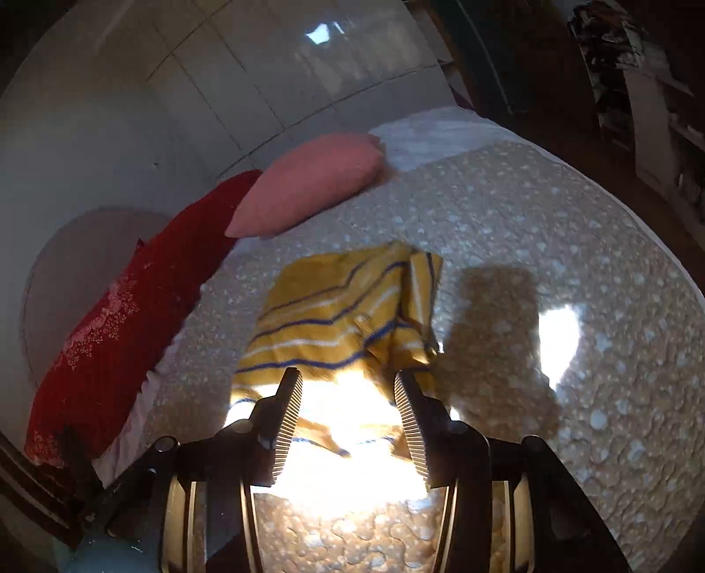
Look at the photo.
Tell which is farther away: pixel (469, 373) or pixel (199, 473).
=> Pixel (469, 373)
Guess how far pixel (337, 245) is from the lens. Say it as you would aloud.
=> Forty-six centimetres
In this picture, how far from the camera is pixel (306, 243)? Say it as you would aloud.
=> Fifty-two centimetres
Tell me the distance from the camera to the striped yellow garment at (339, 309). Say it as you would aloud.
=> Twenty-five centimetres
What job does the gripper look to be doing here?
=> It looks to be folding or picking up a piece of fabric.
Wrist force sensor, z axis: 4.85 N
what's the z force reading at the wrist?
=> 4.85 N
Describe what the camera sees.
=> A two-jaw gripper is over a bed with a patterned cover, facing a striped yellow cloth under a bright light, with red and pink pillows along the far left side.
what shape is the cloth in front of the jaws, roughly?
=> Roughly rectangular
